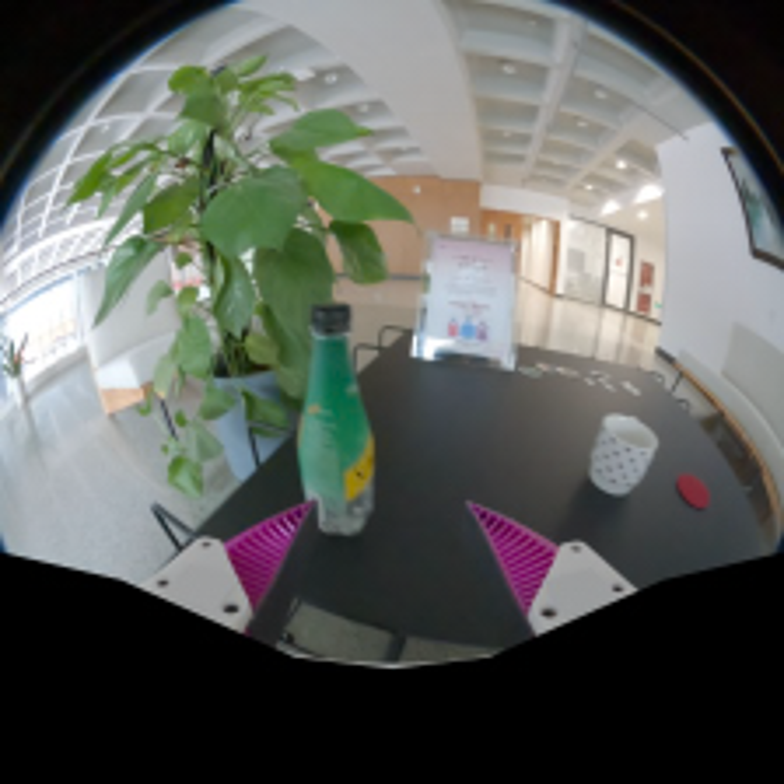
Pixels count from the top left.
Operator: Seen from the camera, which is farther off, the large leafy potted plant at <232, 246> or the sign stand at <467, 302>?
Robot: the sign stand
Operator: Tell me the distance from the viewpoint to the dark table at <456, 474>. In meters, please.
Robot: approx. 0.363 m
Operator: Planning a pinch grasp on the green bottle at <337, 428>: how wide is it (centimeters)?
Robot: approx. 4.9 cm
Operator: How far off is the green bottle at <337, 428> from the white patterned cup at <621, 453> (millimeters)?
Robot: approx. 327 mm
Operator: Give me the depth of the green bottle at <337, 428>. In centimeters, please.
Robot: approx. 22.3 cm
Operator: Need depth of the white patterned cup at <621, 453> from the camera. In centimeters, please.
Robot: approx. 28.7 cm
